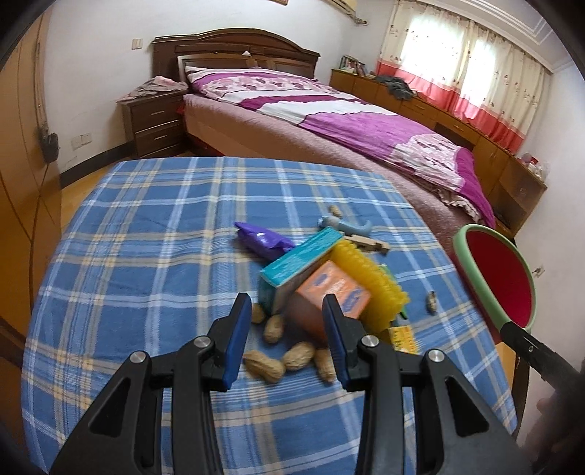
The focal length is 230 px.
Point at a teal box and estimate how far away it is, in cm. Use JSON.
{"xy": [281, 277], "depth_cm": 16.1}
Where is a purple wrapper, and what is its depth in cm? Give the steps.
Pixel: (263, 241)
Opposite edges: (255, 253), (267, 229)
Size in the image = sqrt((267 - 255)^2 + (253 - 229)^2) = 27 px
Actual size ≈ 2.8 cm
Depth = focal length * actual size / size in the image = 230 * 2.8 / 27 = 23.9 cm
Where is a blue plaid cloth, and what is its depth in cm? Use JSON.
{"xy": [149, 261], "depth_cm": 20.2}
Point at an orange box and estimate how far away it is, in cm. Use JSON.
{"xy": [305, 304], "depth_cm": 16.0}
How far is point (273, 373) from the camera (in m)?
0.144
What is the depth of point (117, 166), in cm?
31.6
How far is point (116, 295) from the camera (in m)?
0.166
